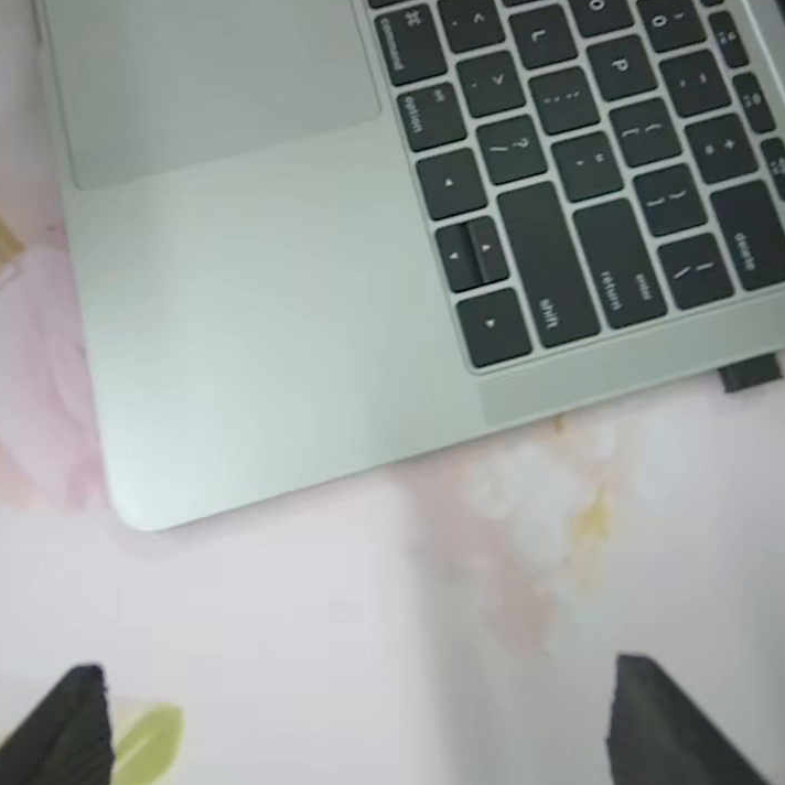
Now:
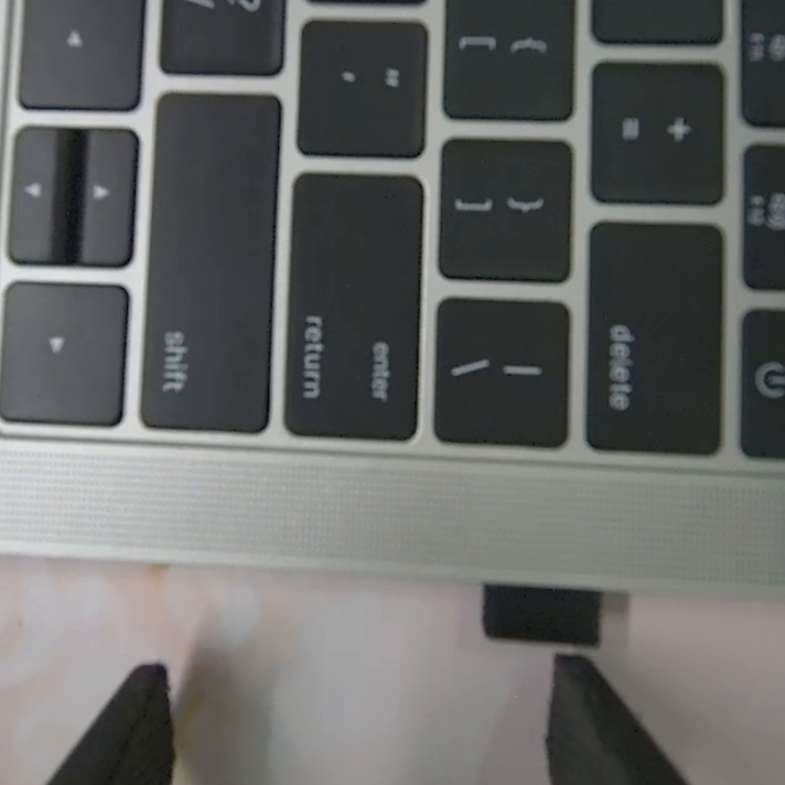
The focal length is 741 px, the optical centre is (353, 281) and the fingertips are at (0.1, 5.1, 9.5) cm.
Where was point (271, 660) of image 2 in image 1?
[628, 455]
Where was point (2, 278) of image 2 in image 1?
[452, 301]
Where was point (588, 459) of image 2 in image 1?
[746, 296]
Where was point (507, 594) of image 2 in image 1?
[732, 369]
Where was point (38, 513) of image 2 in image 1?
[510, 405]
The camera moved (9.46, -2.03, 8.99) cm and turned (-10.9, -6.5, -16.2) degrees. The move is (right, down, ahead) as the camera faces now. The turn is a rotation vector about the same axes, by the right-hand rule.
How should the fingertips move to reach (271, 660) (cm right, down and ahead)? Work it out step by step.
Same point in image 1: (628, 455)
Lens distortion: small
Without the rotation = (628, 455) rotated by (10.9, 6.5, 16.2) degrees = (674, 399)
Disparity in x = 674 - 271 = 403 px
Pixels from centre = 674 - 353 = 321 px
Depth = (focal length · move right - pixels from centre · move ahead) / disparity = (741 · 9.46 - 321 · 8.99) / 403 = (7009.86 - 2885.79) / 403 = 4124.07 / 403 = 10.2 cm
Right of the camera ≈ -1.1 cm
Down from the camera ≈ 4.9 cm
Offset = (right, down, depth) - fingertips = (-1.1, 4.9, 10.2) - (0.1, 5.1, 9.5) = (-1.2, -0.2, 0.7) cm
If I closed now, would that point be between the fingertips? maybe
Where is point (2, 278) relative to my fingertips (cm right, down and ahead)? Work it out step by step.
Same point in image 1: (452, 301)
Lens distortion: small
Without the rotation = (452, 301) rotated by (10.9, 6.5, 16.2) degrees = (550, 200)
Disparity in x = 550 - 2 = 548 px
Pixels from centre = 550 - 353 = 197 px
Depth = (focal length · move right - pixels from centre · move ahead) / disparity = (741 · 9.46 - 197 · 8.99) / 548 = (7009.86 - 1771.03) / 548 = 5238.83 / 548 = 9.6 cm
Right of the camera = (x - centre x) · depth / focal length = (2 - 353) · 9.6 / 741 = -4.5 cm
Down from the camera = (y - centre y) · depth / focal length = (278 - 281) · 9.6 / 741 = 0.0 cm
Offset = (right, down, depth) - fingertips = (-4.5, 0.0, 9.6) - (0.1, 5.1, 9.5) = (-4.6, -5.1, 0.1) cm
If I closed now, would that point be between the fingertips? no
